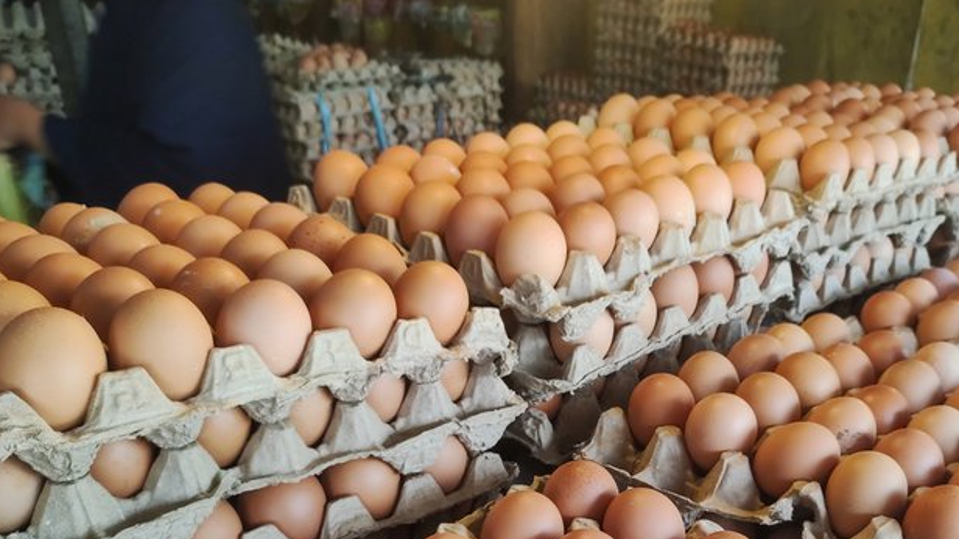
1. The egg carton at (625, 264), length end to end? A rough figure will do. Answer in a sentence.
In the real world, the longest dimension of the egg carton at (625, 264) is about 0.24 m.
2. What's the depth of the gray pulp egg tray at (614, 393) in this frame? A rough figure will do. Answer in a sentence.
From the lens, the gray pulp egg tray at (614, 393) is about 0.84 m away.
